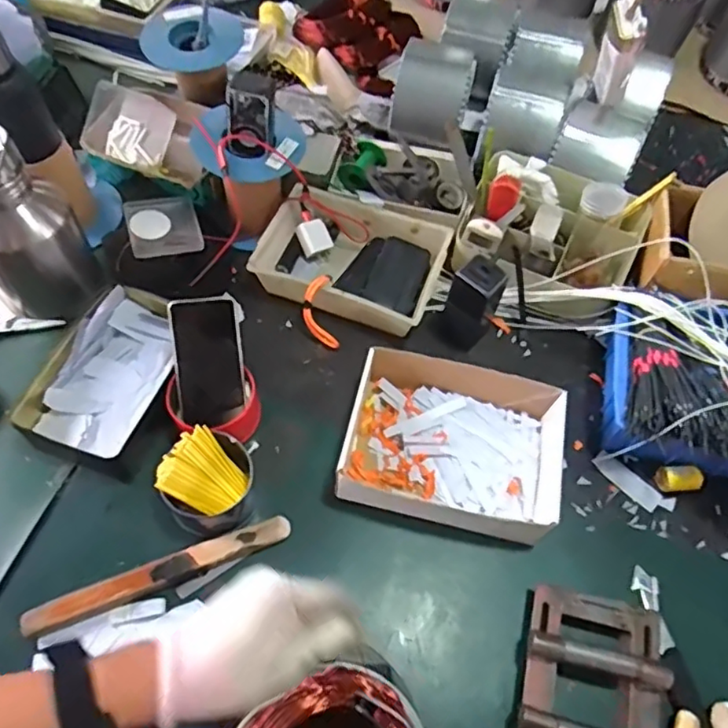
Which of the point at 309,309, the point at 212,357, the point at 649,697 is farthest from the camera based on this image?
the point at 212,357

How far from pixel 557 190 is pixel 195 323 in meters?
0.713

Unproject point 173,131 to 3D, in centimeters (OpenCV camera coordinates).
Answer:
(-28.2, -34.4, 89.2)

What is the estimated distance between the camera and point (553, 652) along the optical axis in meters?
0.600

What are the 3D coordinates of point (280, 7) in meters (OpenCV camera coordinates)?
(-0.164, -0.699, 1.181)

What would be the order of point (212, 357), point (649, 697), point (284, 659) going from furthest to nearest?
point (212, 357) > point (649, 697) > point (284, 659)

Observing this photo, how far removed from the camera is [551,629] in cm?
63.2

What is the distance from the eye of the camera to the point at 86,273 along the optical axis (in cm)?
79.4

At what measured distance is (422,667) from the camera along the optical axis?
63.9cm

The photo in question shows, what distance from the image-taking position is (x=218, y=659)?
37.4 cm

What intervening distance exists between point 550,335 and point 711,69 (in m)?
0.723

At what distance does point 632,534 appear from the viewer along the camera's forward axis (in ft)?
2.371

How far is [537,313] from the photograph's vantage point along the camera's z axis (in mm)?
847

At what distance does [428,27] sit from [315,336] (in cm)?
84.7

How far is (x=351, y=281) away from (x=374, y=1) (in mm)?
648

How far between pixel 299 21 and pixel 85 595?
102.6cm

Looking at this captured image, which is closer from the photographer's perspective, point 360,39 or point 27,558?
point 27,558

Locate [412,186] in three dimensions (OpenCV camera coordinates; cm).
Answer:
(7.7, -28.1, 95.5)

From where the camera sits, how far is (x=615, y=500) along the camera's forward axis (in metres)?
0.741

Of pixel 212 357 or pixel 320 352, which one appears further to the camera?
pixel 212 357

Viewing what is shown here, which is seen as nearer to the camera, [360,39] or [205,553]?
[205,553]

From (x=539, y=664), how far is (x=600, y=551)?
0.164m

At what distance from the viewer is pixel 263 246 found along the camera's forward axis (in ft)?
2.766
